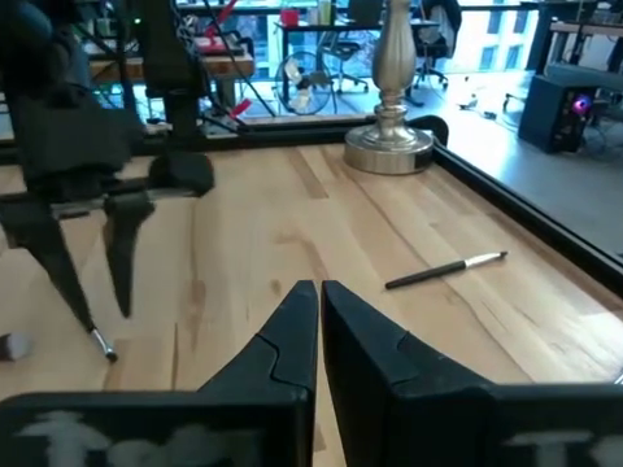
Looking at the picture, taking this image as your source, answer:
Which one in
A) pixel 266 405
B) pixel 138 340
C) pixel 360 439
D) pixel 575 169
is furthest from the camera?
pixel 575 169

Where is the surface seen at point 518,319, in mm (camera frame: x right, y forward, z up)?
(158, 333, -66)

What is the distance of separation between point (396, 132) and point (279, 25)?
3.73 m

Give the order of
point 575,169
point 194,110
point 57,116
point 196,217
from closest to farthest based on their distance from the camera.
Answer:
point 57,116
point 196,217
point 194,110
point 575,169

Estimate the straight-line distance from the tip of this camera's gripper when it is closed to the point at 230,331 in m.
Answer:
0.22

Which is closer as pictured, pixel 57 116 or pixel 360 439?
pixel 360 439

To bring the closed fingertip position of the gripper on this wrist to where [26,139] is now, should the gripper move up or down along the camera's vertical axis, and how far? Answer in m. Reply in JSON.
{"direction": "up", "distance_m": 0.073}

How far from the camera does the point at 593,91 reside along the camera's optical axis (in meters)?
2.98

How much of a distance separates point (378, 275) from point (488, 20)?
5103mm

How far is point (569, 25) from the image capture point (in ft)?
10.72

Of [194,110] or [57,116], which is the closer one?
[57,116]

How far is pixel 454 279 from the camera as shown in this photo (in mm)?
378

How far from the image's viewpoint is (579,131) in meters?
3.10

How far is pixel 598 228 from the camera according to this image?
2202 mm

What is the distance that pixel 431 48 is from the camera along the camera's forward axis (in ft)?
15.79

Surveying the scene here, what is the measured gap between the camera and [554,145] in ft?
10.32

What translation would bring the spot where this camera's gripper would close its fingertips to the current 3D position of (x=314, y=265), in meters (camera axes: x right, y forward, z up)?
(-0.001, 0.282, -0.012)

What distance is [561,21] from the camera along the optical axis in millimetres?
3357

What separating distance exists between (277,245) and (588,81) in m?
3.37

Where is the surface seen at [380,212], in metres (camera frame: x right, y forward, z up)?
(0.078, 0.489, 0.025)

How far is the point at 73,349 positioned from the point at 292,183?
0.34m

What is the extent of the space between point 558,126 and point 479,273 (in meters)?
3.22

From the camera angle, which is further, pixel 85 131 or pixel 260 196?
pixel 260 196

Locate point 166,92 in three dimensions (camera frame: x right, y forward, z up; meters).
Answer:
(-0.213, 0.606, 0.208)

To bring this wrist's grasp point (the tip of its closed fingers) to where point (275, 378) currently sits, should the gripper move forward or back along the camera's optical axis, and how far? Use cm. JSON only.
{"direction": "back", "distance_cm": 4.9}

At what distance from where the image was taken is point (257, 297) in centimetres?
34.8

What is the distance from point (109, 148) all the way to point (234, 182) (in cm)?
32.1
